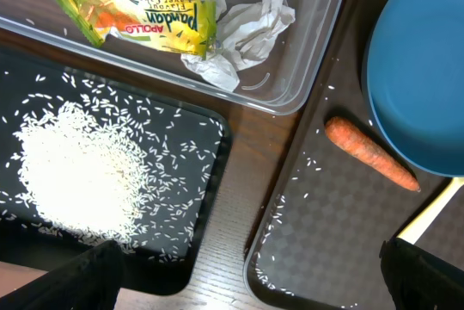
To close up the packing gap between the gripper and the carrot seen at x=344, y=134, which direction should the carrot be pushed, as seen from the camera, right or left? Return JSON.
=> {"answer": "left"}
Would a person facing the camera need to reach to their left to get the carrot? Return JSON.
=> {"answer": "yes"}
